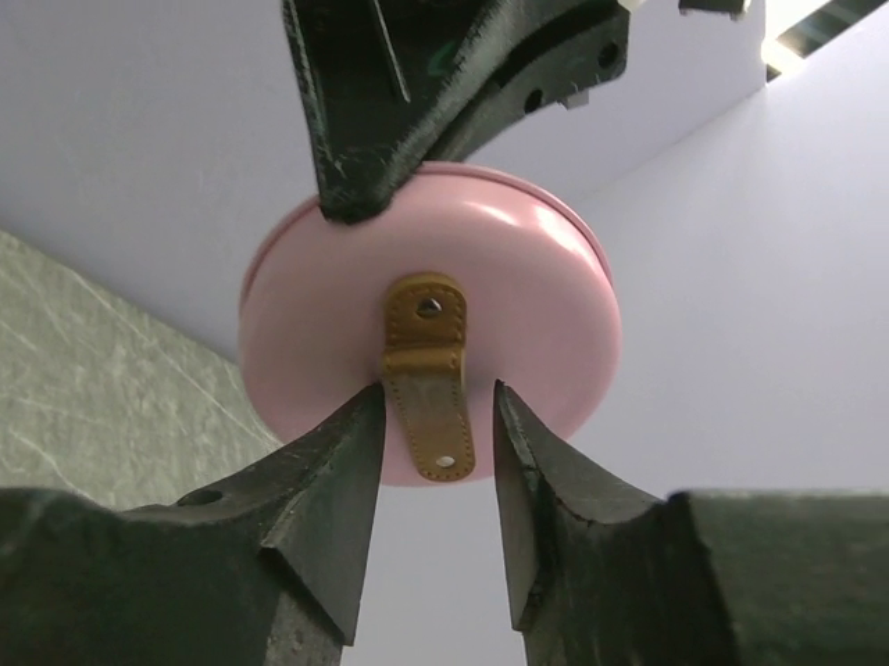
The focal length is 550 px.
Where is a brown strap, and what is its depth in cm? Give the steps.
Location: (424, 354)
Edge pixels: (383, 380), (463, 376)
Span in pixels = sqrt((463 - 383)**2 + (380 - 376)**2) = 80 px
Physical span ~ 1.9 cm
Distance from the camera = focal length * physical span / span in pixels = 550 * 1.9 / 80 = 13.1 cm
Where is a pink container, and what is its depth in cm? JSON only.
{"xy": [529, 267], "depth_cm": 12.7}
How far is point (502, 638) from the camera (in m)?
0.595
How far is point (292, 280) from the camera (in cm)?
12.5
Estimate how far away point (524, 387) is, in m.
0.148
